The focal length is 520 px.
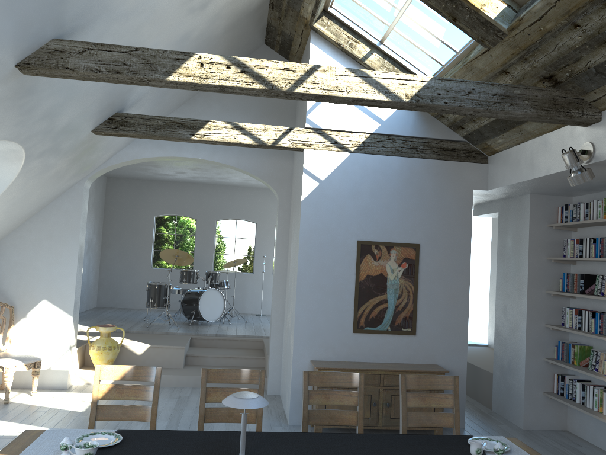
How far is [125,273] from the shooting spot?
468 inches

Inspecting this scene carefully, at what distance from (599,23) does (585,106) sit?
3.00 feet

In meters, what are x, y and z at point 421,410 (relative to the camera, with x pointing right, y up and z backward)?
(1.28, -1.96, -5.64)

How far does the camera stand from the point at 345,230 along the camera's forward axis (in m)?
6.00

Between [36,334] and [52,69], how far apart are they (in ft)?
13.7

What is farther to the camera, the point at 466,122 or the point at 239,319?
the point at 239,319

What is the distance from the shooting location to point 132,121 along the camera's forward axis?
5790 millimetres

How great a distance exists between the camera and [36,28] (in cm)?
358

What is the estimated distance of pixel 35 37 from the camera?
366 centimetres

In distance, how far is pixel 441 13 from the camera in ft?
14.5

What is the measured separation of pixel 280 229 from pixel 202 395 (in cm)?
364

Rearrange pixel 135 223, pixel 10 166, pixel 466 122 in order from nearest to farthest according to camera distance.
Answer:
pixel 10 166 → pixel 466 122 → pixel 135 223

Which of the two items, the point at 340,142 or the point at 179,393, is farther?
the point at 179,393

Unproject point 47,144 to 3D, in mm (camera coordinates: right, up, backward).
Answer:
(-2560, 834, -5261)

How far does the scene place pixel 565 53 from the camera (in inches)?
156

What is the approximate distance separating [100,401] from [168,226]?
629 centimetres

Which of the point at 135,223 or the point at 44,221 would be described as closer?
the point at 44,221

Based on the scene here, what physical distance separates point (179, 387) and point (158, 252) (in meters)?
5.47

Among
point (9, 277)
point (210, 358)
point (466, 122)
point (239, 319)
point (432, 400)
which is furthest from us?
point (239, 319)

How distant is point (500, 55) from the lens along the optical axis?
14.6ft

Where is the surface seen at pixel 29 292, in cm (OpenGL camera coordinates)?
(-351, -83, -675)

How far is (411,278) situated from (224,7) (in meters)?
3.56

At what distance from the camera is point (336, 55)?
609 centimetres
